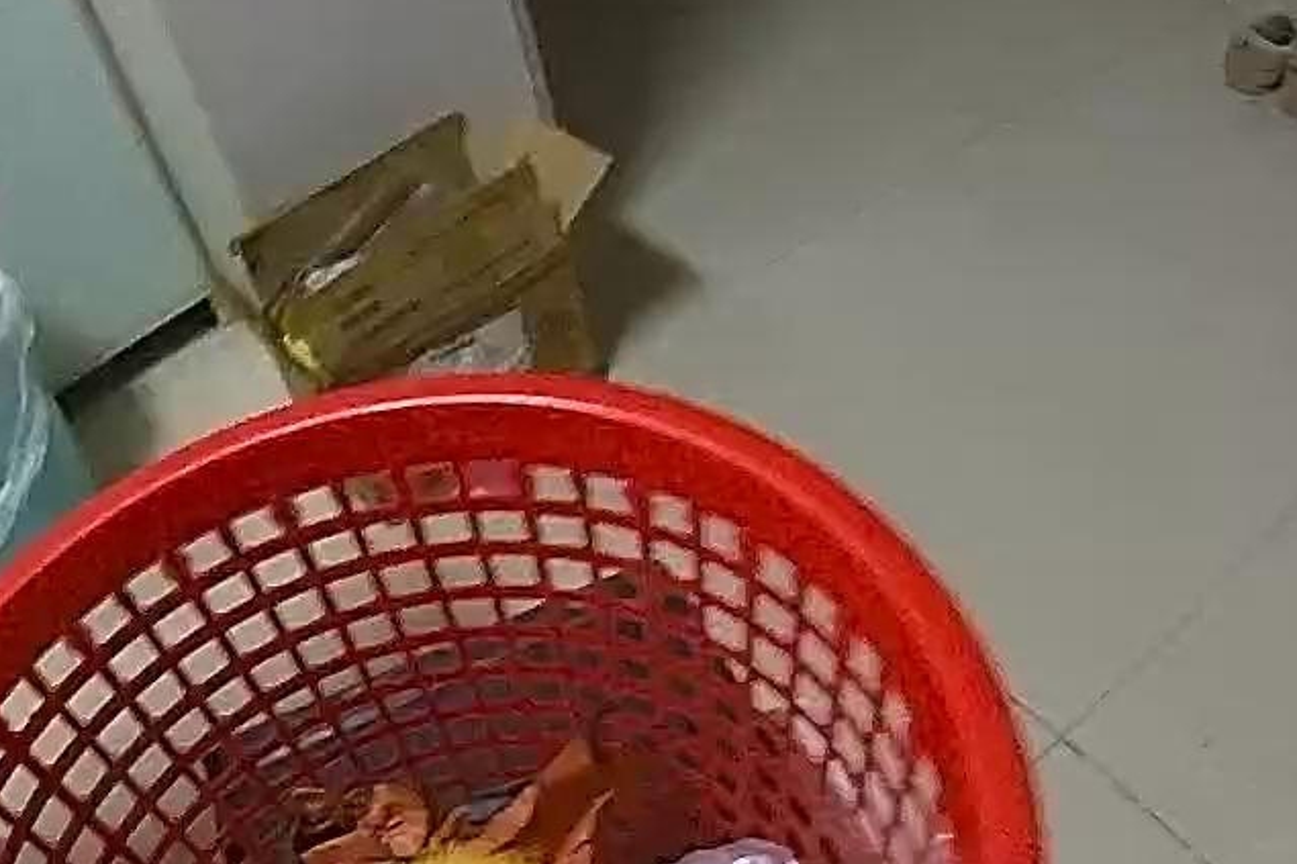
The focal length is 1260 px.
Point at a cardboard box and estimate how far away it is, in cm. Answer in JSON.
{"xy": [429, 260], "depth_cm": 102.9}
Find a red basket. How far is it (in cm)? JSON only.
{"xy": [429, 583], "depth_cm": 26.8}
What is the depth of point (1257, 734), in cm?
83.9
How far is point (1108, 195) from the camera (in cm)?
125.1
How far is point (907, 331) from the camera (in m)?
1.182
